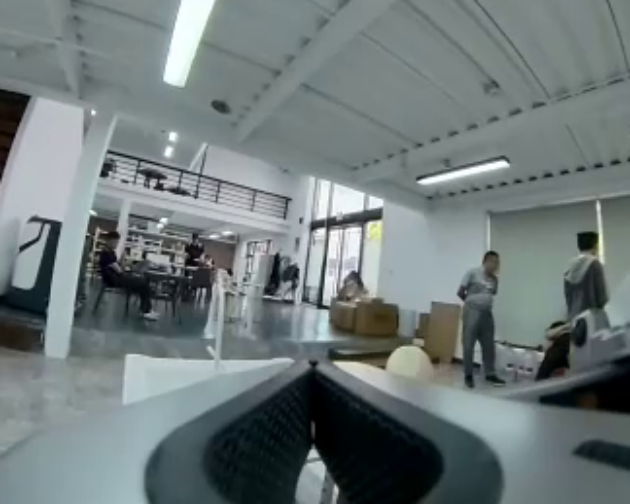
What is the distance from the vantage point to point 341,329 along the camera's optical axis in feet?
16.907

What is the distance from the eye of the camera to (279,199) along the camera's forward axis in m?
5.514

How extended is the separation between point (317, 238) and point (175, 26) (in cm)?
441.1

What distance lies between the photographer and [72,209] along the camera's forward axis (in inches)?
93.69

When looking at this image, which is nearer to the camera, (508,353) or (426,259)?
(508,353)

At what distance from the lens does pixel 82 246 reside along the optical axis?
2.463 meters

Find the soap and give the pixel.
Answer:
[411, 362]

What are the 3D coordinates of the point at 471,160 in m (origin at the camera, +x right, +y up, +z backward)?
(2.057, 1.160, -3.475)

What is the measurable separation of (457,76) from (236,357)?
12.038ft

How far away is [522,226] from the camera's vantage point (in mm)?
4008

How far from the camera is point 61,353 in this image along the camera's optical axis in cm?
226.0

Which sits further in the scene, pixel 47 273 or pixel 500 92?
pixel 47 273

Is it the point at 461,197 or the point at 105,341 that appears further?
the point at 461,197

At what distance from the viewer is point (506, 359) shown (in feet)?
12.300

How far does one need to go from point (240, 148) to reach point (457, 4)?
108.32 inches

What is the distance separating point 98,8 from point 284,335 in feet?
13.994

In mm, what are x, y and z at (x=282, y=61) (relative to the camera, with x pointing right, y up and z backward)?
(-255, 1559, -2100)

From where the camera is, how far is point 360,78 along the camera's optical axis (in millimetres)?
2227
